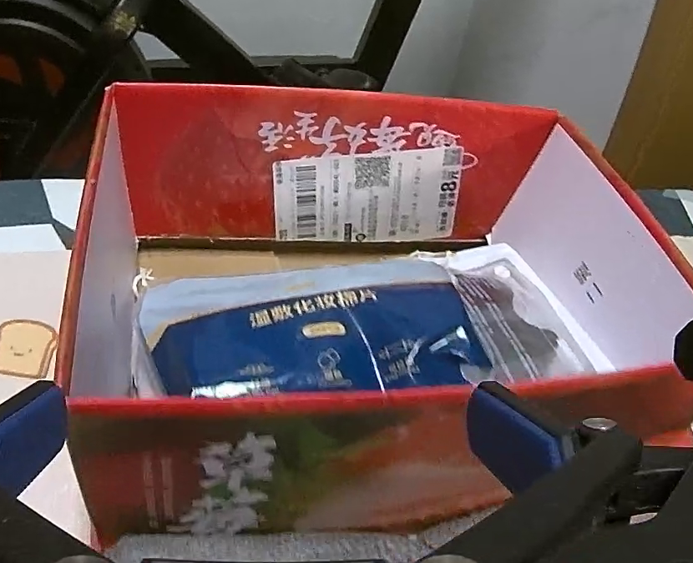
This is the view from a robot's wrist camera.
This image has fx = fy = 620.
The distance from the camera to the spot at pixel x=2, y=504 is 69 mm.
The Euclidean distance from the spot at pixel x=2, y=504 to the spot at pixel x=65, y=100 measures 912 mm.
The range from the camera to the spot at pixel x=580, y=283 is 379 mm.
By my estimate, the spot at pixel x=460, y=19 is 1238 mm from the camera.
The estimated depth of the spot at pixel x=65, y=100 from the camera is 844 mm.
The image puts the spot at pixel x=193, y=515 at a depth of 242 mm.
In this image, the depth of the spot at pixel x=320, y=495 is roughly 245 mm.
